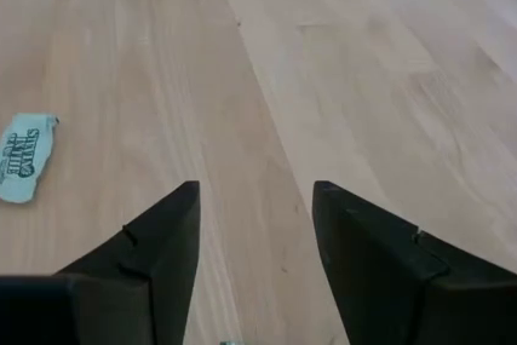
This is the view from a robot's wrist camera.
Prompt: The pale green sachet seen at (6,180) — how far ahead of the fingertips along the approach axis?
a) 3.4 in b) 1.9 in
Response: a

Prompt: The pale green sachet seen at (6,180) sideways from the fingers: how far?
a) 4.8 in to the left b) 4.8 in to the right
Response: a

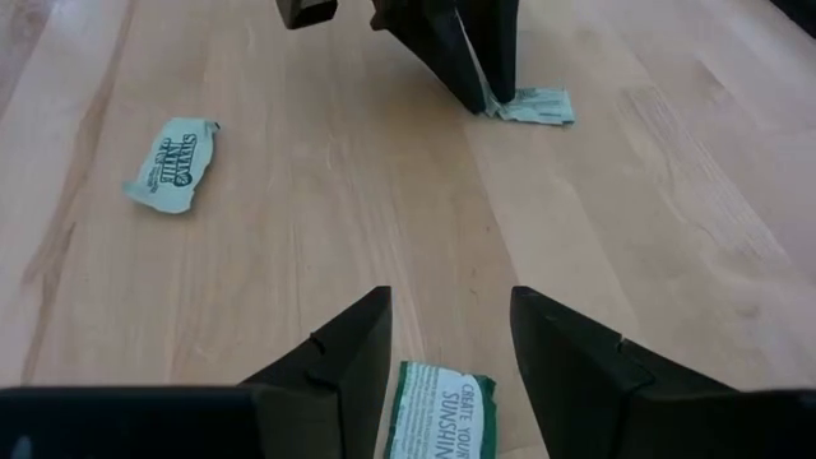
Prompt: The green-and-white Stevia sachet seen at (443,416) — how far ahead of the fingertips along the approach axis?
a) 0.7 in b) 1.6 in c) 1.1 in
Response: a

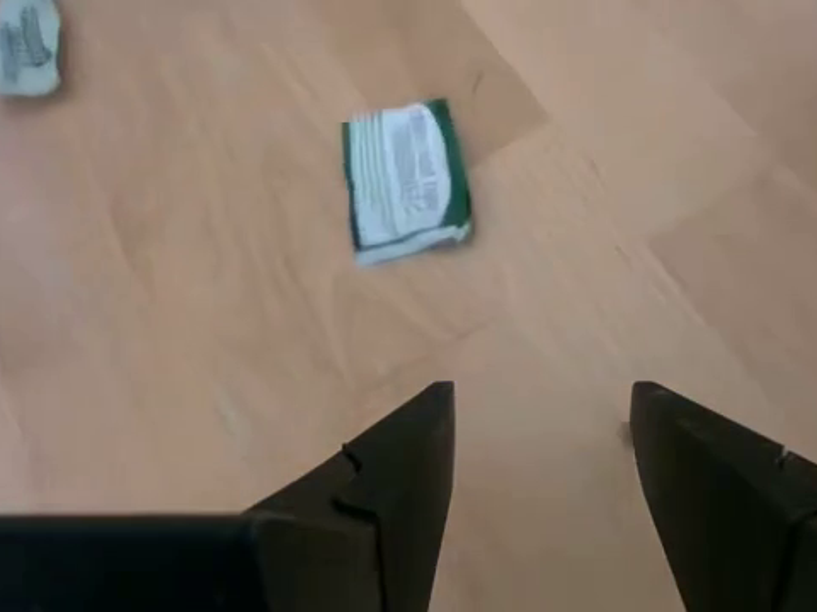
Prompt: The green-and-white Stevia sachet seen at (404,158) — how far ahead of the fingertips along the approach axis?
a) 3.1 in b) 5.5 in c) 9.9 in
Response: a

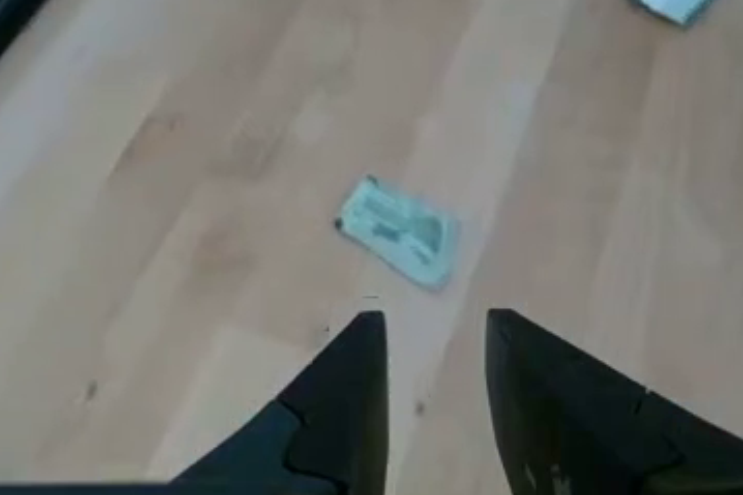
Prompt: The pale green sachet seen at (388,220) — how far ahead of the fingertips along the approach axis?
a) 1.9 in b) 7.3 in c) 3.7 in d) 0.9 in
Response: b

